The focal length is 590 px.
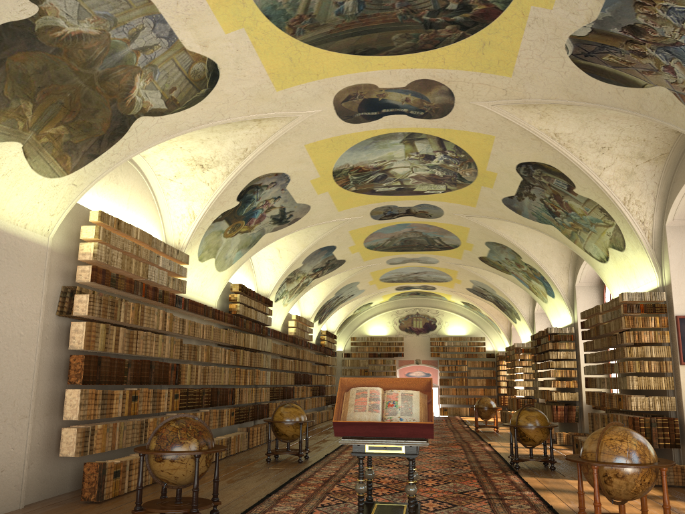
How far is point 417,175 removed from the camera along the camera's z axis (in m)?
16.2

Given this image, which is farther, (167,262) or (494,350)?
(494,350)

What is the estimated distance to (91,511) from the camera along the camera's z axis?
8.74 metres

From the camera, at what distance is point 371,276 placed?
29.7 meters

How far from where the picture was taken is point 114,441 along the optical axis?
10530 millimetres

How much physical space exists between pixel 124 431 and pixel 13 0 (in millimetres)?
7285

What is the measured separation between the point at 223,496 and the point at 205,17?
7613 millimetres

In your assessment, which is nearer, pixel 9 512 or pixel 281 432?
pixel 9 512

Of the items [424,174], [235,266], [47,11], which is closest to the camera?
[47,11]

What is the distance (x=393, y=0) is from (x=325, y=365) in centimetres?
2580

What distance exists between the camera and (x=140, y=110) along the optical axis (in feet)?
31.8

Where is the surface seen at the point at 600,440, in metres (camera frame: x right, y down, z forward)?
(3.21, 2.14, 7.38)

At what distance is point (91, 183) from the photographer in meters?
10.1

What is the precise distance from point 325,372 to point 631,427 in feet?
71.4

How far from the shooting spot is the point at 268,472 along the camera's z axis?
42.1 ft

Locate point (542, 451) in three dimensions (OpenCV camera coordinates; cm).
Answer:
(584, 534, 1734)

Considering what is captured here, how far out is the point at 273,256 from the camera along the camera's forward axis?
2120cm

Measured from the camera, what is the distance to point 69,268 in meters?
10.4

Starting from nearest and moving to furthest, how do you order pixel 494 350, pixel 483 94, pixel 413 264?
pixel 483 94 → pixel 413 264 → pixel 494 350

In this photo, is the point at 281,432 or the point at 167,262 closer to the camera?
the point at 167,262

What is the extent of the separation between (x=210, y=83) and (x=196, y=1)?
6.33ft

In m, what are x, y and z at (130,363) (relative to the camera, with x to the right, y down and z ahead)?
(-3.98, 1.78, 11.15)

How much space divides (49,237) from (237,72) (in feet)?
13.6
